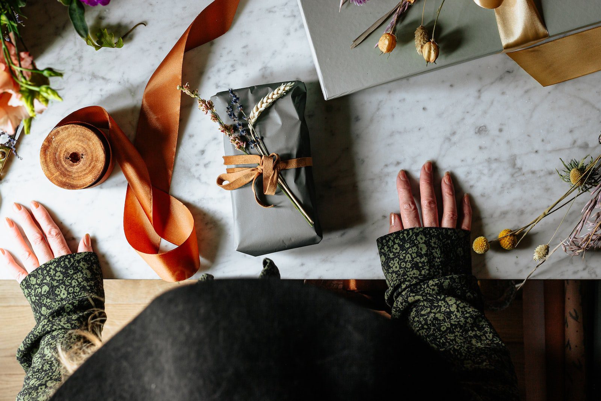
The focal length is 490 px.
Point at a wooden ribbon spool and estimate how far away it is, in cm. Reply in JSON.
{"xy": [76, 156], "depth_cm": 54.4}
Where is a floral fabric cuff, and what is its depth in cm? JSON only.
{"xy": [423, 256], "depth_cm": 51.4}
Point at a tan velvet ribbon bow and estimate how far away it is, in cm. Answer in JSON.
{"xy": [257, 171], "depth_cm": 50.5}
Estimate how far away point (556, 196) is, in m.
0.537
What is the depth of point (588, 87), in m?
0.525
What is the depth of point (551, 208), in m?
0.537
